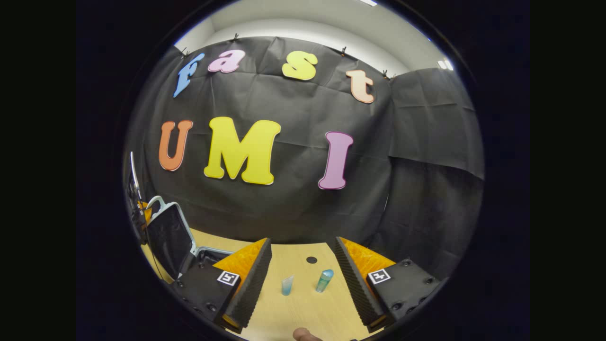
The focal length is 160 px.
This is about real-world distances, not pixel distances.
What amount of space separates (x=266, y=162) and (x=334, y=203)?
436 mm

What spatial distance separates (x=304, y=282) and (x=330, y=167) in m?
0.616

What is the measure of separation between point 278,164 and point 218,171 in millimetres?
299

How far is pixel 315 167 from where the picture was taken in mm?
729

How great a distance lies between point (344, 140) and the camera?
72.9 cm

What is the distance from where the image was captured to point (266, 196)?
728 mm

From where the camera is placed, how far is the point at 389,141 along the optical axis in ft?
2.869

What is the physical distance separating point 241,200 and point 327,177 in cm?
43.7

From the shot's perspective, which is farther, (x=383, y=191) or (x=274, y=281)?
(x=383, y=191)

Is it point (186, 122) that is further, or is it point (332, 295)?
point (186, 122)

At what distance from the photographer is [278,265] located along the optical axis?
63.4 centimetres

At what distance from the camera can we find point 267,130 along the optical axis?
671 mm

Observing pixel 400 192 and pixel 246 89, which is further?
pixel 400 192

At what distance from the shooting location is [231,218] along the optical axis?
2.441ft

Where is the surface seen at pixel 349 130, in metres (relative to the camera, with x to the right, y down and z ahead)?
(0.257, -0.324, 0.738)

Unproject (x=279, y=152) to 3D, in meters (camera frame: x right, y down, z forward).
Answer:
(-0.095, -0.168, 0.700)

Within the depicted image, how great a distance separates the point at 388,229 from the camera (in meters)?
0.878

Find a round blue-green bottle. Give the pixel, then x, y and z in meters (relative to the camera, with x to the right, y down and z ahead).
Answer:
(325, 280), at (0.085, 0.367, 0.424)
